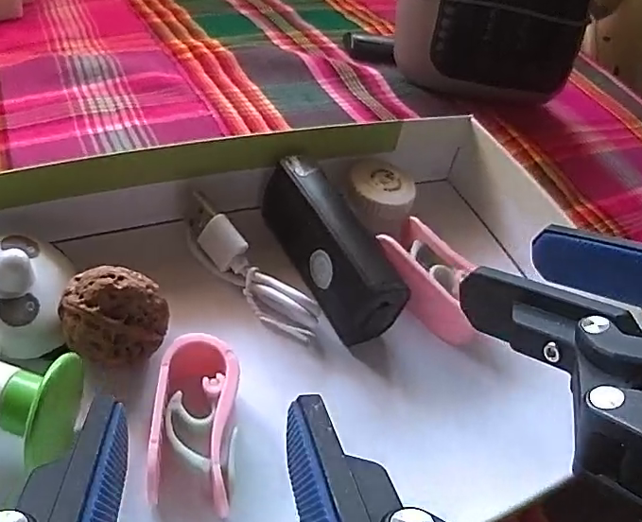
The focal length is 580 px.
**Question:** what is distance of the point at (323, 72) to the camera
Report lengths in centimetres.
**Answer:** 31.3

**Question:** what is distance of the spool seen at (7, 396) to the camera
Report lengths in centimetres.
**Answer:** 12.3

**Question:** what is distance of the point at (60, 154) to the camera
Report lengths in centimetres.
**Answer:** 22.5

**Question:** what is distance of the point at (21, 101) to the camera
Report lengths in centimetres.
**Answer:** 24.8

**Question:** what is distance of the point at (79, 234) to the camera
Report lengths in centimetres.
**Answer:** 18.9

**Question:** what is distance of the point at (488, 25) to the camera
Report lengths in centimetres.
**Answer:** 28.8

